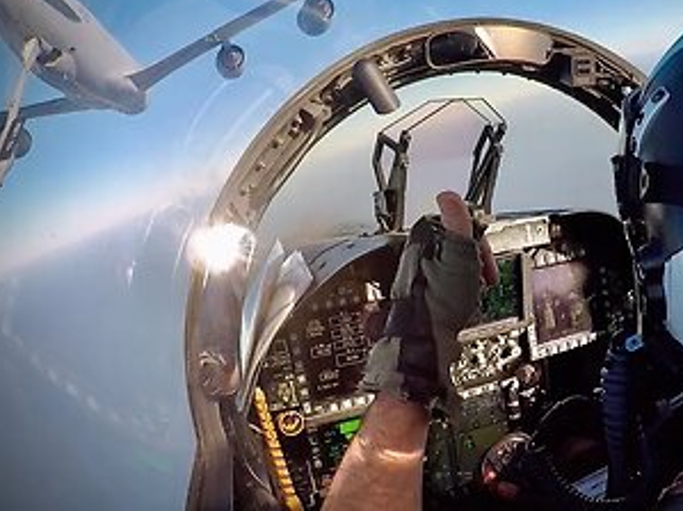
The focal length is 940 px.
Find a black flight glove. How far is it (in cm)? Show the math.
Location: (430, 309)
Edges: (405, 398), (460, 199)
Span in pixels = sqrt((460 - 405)**2 + (398 - 199)**2) = 206 px
True span ~ 18.1 cm
Depth = focal length * true span / span in pixels = 940 * 18.1 / 206 = 82.6 cm
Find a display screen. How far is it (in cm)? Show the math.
Location: (334, 345)
Edges: (327, 398), (341, 286)
Span in pixels = sqrt((341 - 327)**2 + (398 - 286)**2) = 113 px
True span ~ 13.7 cm
Depth = focal length * true span / span in pixels = 940 * 13.7 / 113 = 114.0 cm
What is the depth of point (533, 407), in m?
1.30
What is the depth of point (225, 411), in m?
1.06
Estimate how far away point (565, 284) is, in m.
1.31
